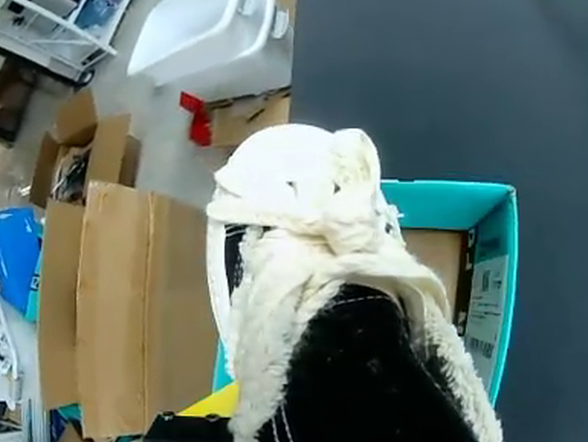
Measured from the camera, the spot at pixel x=242, y=115 sits behind the shoebox seen at x=492, y=292 by 82cm.
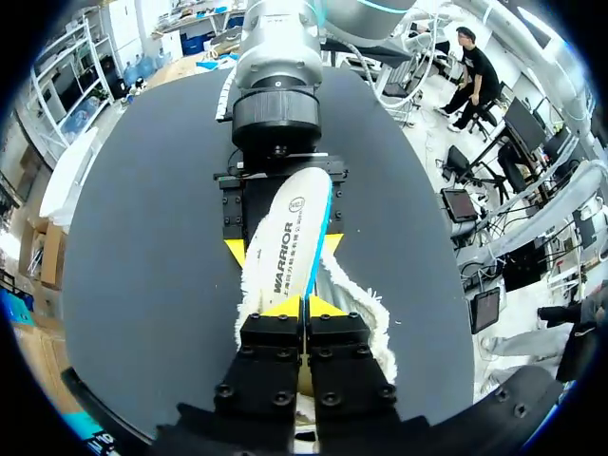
Measured from the camera, the spot at pixel x=339, y=73 sits behind the spot at pixel x=455, y=344 by 25cm.
